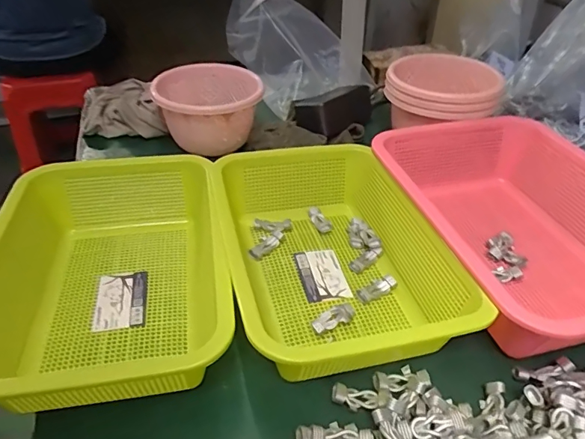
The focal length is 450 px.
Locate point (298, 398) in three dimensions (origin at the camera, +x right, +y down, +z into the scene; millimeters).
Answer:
(5, 139, 354)

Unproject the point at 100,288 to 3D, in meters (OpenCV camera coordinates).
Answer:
(-0.180, 0.064, 0.426)

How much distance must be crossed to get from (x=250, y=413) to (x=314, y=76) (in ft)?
1.871

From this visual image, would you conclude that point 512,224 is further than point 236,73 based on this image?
No

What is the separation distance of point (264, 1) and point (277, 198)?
35.0cm

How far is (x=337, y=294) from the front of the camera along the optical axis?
0.433 metres

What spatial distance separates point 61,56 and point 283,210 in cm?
104.9

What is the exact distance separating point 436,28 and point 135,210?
217.9 cm

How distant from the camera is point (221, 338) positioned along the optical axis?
1.006ft

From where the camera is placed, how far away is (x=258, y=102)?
598 millimetres

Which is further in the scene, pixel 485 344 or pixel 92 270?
pixel 92 270

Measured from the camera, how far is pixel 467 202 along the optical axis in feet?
1.761

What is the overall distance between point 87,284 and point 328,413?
256 millimetres

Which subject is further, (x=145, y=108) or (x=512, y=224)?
(x=145, y=108)

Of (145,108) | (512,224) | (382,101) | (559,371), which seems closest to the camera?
(559,371)

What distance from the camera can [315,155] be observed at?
508 mm

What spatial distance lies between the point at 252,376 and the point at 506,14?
0.704m

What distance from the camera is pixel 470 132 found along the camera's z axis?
0.558 meters

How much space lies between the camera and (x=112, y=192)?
0.480 m

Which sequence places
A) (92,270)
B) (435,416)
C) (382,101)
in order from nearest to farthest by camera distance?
1. (435,416)
2. (92,270)
3. (382,101)

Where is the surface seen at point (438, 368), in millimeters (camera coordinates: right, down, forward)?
(122, 125, 380)

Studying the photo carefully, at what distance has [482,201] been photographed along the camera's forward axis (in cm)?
54.4

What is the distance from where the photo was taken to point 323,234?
49.9 centimetres
